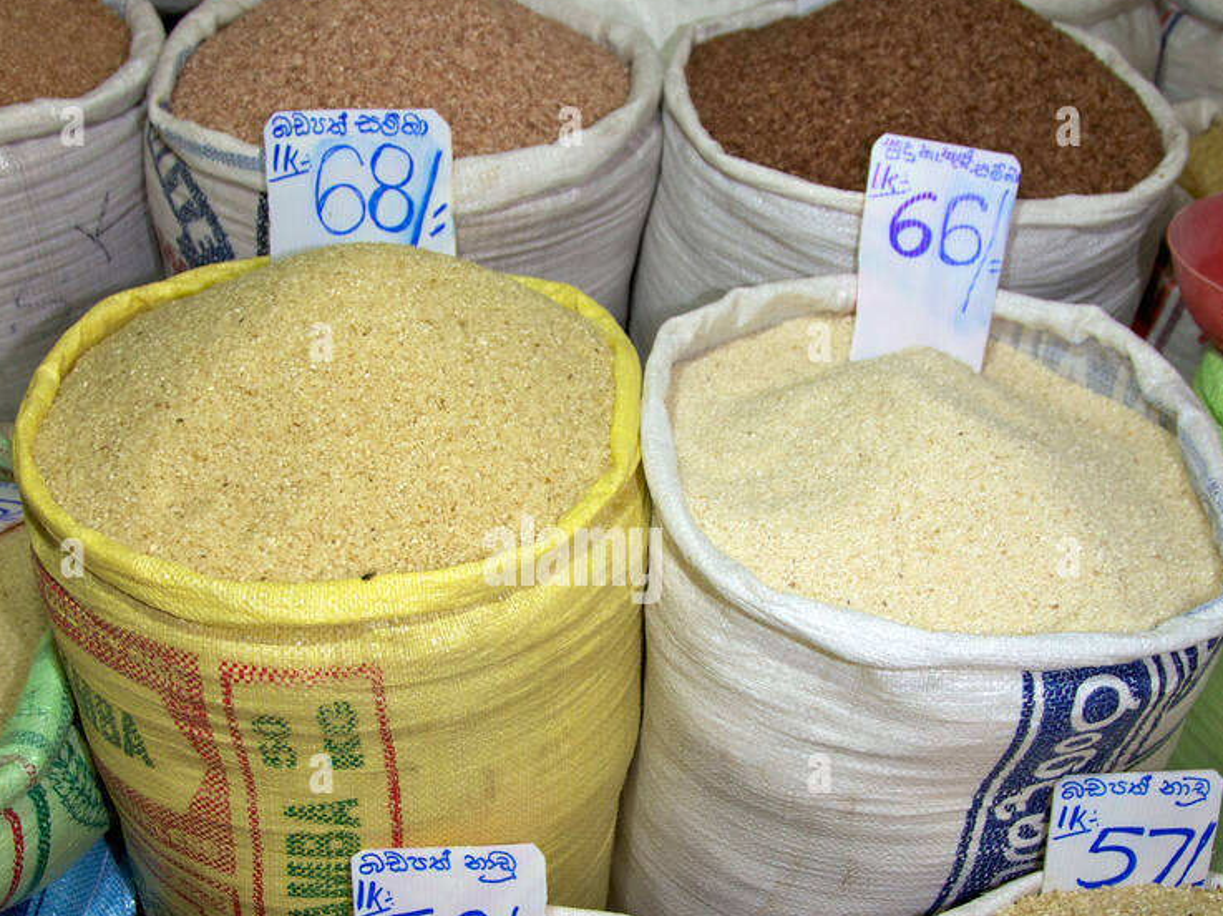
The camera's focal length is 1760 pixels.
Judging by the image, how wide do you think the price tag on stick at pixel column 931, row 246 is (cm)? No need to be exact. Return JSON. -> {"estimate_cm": 11}
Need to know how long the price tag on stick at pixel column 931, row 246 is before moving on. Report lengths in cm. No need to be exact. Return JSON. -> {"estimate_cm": 15}
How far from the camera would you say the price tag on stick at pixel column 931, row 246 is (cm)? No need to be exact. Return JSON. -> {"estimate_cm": 130}
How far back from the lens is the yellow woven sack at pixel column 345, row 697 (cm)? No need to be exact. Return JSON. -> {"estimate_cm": 104}
